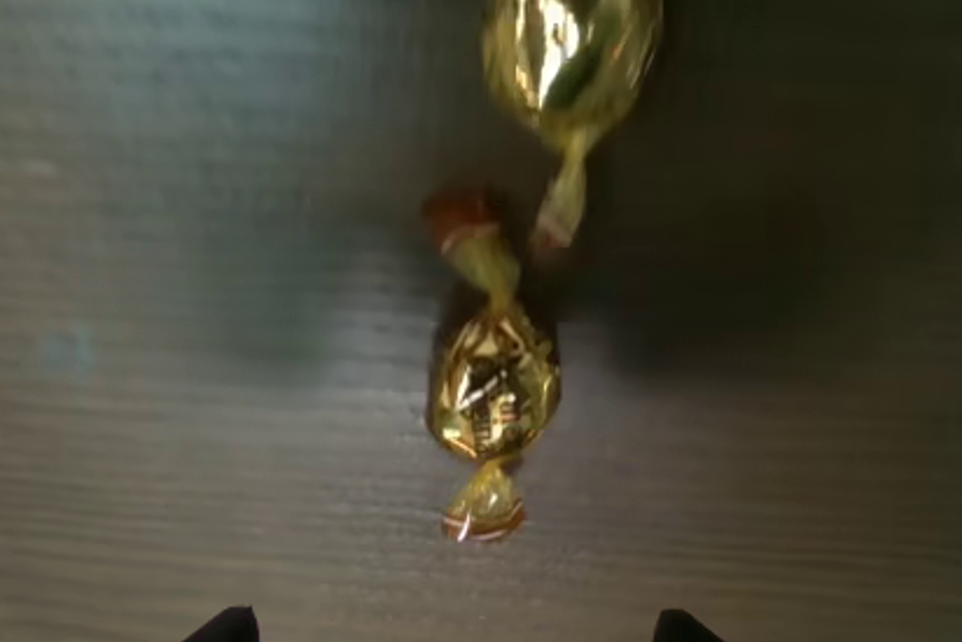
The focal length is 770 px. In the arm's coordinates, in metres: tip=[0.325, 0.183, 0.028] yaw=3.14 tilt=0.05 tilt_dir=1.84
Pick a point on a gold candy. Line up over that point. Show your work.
Gold candy: pixel (496, 393)
Going straight down, the gripper lands at: (465, 476)
Offset right in the image ≈ 0.004 m
Offset up in the image ≈ 0.016 m
Image right, in the arm's axes = (cos(yaw), sin(yaw)) = (cos(3.14), sin(3.14)) = (-1.000, 0.002)
Image up, in the arm's axes = (-sin(yaw), cos(yaw)) = (-0.002, -1.000)
Move = offset right * image right + offset up * image up = 0.004 * (-1.000, 0.002) + 0.016 * (-0.002, -1.000) = (-0.004, -0.016) m
Goal = tip + move = (0.325, 0.183) + (-0.004, -0.016) = (0.321, 0.167) m
Distance to move = sqrt((-0.004)^2 + (-0.016)^2) = 0.016 m
Lined up already (within 0.02 m)? 0.016 < 0.02, so yes
